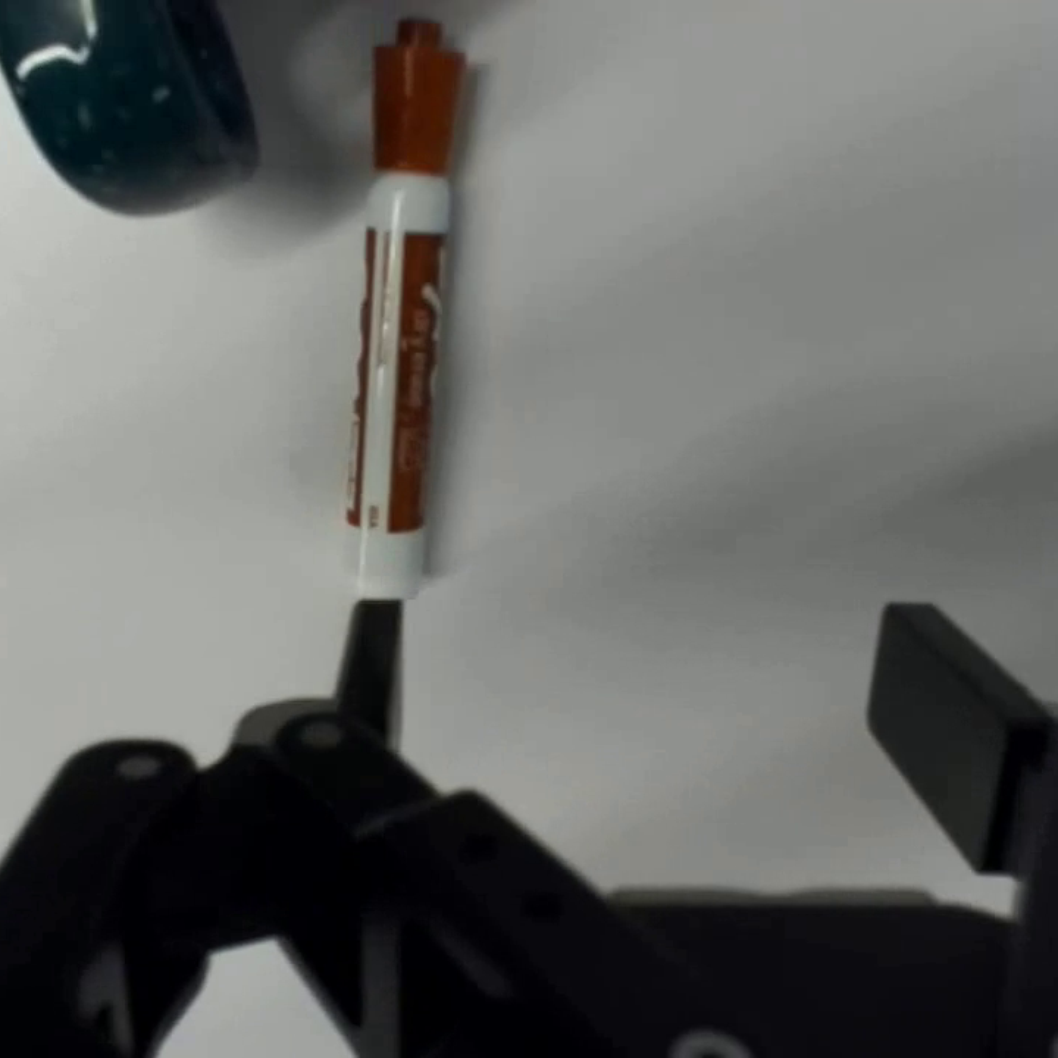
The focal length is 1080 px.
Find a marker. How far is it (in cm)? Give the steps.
Pixel: (420, 68)
Edge pixels: (361, 306), (440, 312)
Apparent size = √((440 − 361)² + (312 − 306)²) = 79 px
Actual size ≈ 1.7 cm
Distance = focal length × actual size / apparent size = 1080 × 1.7 / 79 = 23.2 cm
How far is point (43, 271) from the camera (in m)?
0.238
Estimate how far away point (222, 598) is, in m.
0.266
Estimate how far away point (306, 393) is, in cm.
24.9
